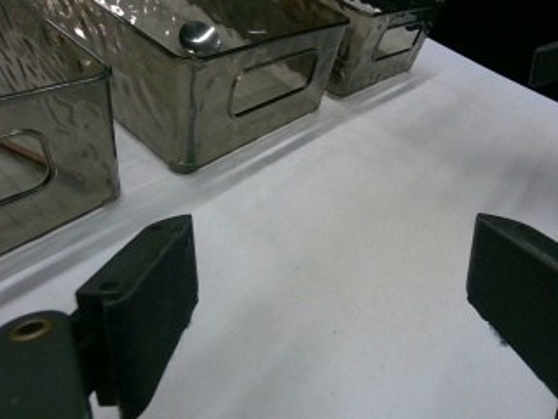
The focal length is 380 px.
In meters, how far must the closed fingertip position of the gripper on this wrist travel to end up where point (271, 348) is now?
0.09

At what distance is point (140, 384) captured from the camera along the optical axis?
6.9 cm

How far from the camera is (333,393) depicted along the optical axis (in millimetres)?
165

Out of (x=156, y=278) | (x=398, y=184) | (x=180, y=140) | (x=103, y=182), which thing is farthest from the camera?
(x=398, y=184)

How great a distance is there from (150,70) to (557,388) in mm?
210

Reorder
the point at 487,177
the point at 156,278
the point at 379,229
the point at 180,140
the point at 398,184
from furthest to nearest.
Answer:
the point at 487,177, the point at 398,184, the point at 379,229, the point at 180,140, the point at 156,278

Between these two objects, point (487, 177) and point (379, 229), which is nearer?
point (379, 229)

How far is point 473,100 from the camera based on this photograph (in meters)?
0.41

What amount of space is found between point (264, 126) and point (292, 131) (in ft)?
0.10

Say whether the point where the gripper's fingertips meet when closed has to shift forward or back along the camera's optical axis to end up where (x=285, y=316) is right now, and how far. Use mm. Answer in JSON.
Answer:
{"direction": "forward", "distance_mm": 74}

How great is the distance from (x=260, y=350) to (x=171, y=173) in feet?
0.41

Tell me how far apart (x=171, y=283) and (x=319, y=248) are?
0.15m

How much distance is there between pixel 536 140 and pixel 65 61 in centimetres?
41.8

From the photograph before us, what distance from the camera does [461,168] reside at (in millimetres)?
313

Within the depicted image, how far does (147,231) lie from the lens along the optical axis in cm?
8.9

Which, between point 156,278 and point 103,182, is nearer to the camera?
point 156,278

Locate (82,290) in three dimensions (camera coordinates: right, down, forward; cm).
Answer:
(-3.3, 1.4, 6.6)

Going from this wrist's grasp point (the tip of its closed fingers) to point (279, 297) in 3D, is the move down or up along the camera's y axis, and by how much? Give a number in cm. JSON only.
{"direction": "down", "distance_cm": 3.7}

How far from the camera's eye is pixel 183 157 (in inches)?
9.12

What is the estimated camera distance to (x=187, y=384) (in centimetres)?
15.7

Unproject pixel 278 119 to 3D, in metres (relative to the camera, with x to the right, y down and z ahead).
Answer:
(0.000, -0.067, 0.283)

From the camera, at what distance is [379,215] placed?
25.1 cm

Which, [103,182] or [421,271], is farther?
[421,271]

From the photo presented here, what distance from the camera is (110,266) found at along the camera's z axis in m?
0.07

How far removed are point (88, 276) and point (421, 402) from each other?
0.17 meters

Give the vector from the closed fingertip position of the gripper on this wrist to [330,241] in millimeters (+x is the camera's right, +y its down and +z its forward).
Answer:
(14, 12, 114)

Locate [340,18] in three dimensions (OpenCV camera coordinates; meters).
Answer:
(0.046, -0.141, 0.276)
